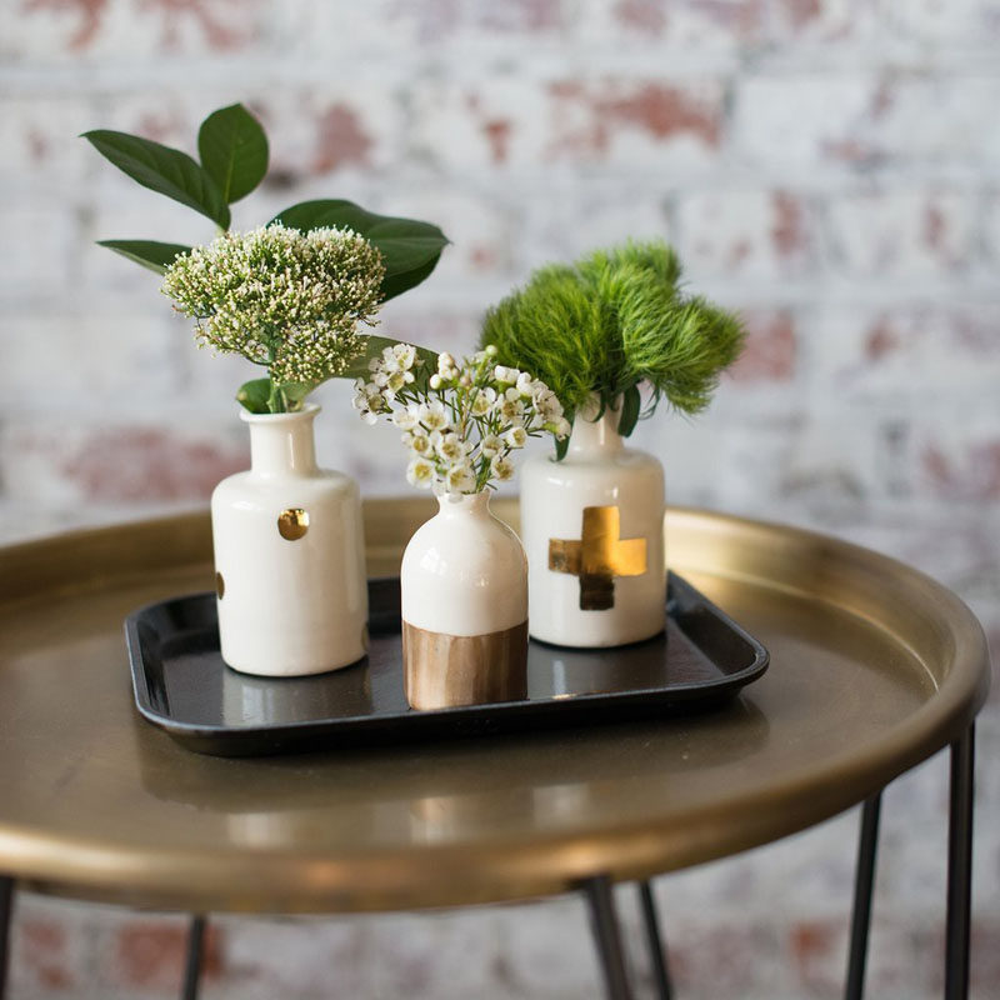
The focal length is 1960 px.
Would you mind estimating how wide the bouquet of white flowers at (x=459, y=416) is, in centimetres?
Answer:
7.8 centimetres
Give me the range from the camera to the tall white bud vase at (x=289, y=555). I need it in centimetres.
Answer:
75.9 centimetres
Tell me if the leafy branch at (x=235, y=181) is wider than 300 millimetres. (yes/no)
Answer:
No
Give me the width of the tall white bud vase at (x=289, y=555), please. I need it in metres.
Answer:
0.058 metres
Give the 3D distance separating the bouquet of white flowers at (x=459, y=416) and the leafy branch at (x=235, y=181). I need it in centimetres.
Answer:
16.0 centimetres
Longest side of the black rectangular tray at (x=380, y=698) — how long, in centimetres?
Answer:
24.4 centimetres
